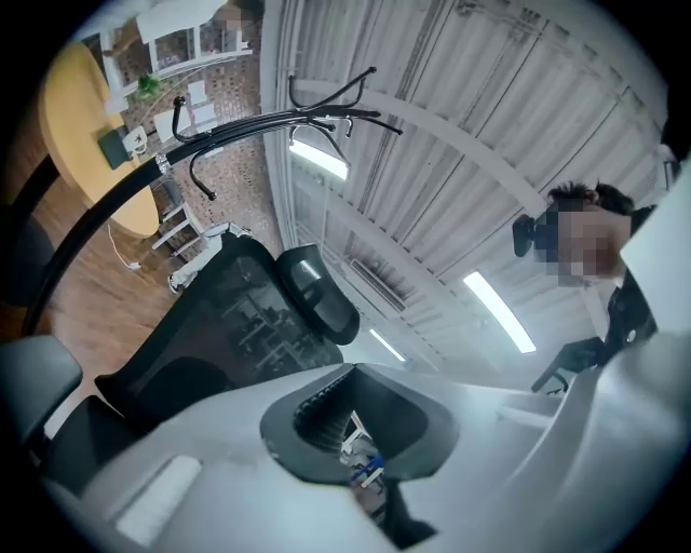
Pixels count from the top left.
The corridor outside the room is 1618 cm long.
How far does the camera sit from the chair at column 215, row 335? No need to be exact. about 0.3 m
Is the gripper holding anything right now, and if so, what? Nothing that can be clearly seen
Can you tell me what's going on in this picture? A tilted fisheye view of an office-like room shows a black mesh chair, a coat rack, a wooden table, and a person with a blurred face at the right, under a white ridged ceiling with bright lights.
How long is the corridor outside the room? 1618 cm
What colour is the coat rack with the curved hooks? Black
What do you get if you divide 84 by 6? 14
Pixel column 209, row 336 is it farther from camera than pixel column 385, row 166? no
